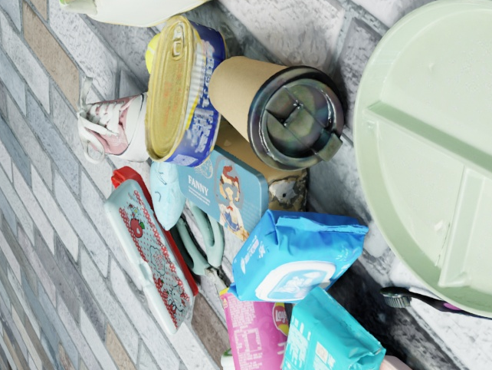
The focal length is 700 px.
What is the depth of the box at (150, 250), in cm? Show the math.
Opposite edges: (114, 170), (189, 318)
Real span parallel to the image plane ≈ 21.7 cm
Apparent span = sqrt((189 - 114)^2 + (318 - 170)^2) = 166 px
Distance from the camera = focal length * real span / apparent span = 700 * 21.7 / 166 = 91.5 cm
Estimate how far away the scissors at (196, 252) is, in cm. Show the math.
Opposite edges: (186, 204), (228, 287)
Real span parallel to the image plane ≈ 12.3 cm
Apparent span = sqrt((228 - 186)^2 + (287 - 204)^2) = 93 px
Distance from the camera = focal length * real span / apparent span = 700 * 12.3 / 93 = 92.6 cm
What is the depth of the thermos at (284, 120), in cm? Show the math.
Opposite edges: (212, 104), (343, 104)
Real span parallel to the image plane ≈ 12.0 cm
Apparent span = 343 - 212 = 131 px
Distance from the camera = focal length * real span / apparent span = 700 * 12.0 / 131 = 64.1 cm
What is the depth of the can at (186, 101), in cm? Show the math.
Opposite edges: (186, 18), (171, 163)
Real span parallel to the image plane ≈ 15.0 cm
Apparent span = sqrt((186 - 171)^2 + (163 - 18)^2) = 146 px
Distance from the camera = focal length * real span / apparent span = 700 * 15.0 / 146 = 71.9 cm
